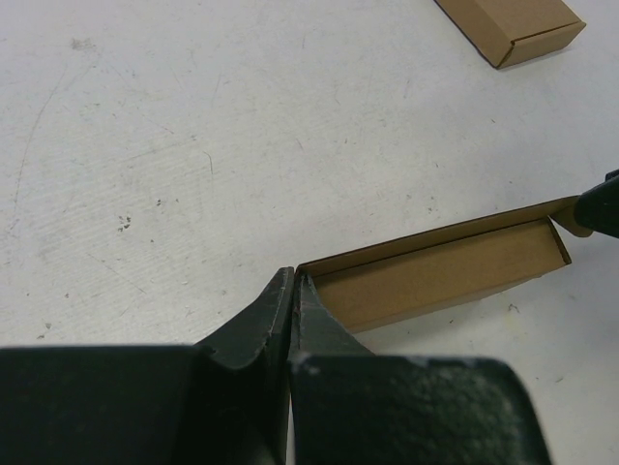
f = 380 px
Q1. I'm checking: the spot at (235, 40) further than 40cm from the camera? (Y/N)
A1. N

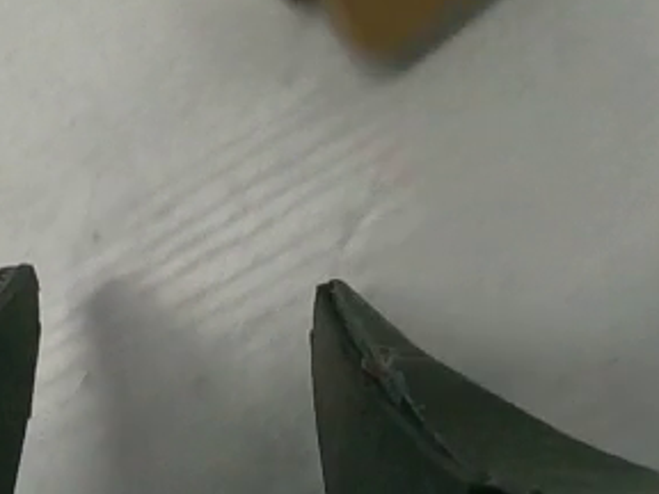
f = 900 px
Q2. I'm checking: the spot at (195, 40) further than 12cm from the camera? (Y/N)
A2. Y

